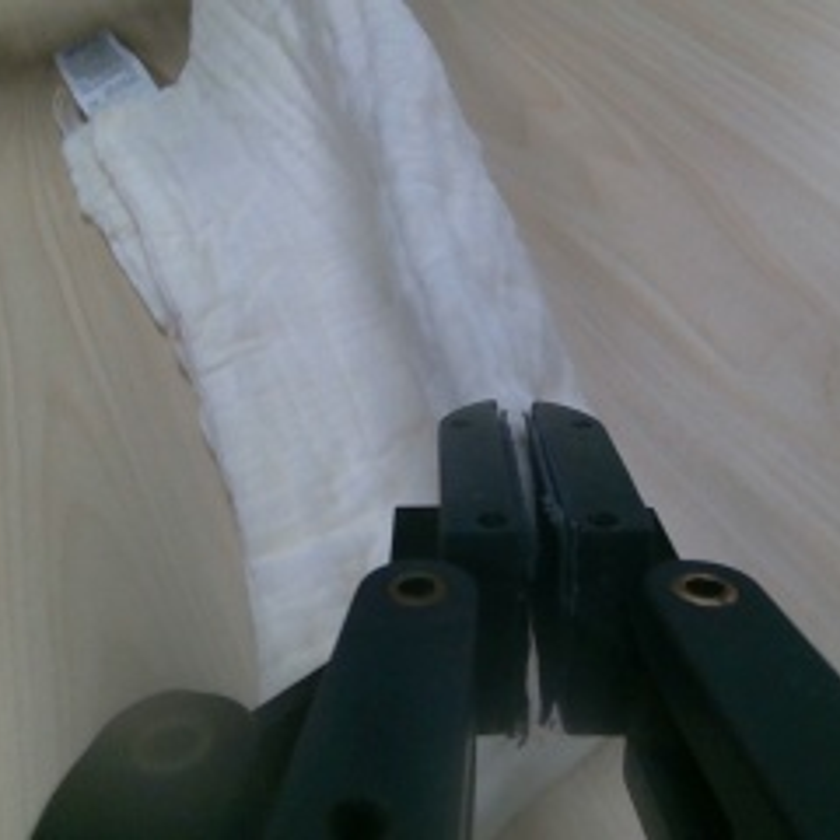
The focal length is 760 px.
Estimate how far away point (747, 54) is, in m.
0.259
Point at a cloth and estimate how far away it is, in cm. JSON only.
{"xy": [292, 201], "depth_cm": 23.8}
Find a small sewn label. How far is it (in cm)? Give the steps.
Pixel: (106, 75)
Edges: (71, 91), (133, 60)
Size in the image = sqrt((133 - 71)^2 + (91 - 60)^2) = 69 px
Actual size ≈ 2.7 cm
Distance = focal length * actual size / size in the image = 760 * 2.7 / 69 = 29.7 cm
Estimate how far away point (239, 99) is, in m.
0.263
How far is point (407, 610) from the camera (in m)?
0.067
